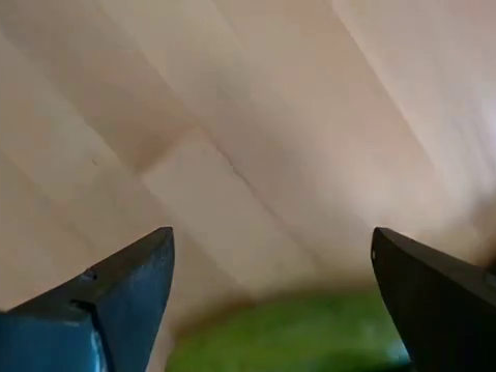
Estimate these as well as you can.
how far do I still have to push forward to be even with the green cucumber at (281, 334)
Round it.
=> Still 6 centimetres.
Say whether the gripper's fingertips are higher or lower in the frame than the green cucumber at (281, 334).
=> In the frame, the gripper's fingertips appear higher than the green cucumber at (281, 334).
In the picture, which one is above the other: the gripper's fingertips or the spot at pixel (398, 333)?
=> In the picture, the gripper's fingertips are above the spot at pixel (398, 333).
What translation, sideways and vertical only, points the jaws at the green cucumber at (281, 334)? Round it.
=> Slide 1 centimetre right and 10 centimetres down.
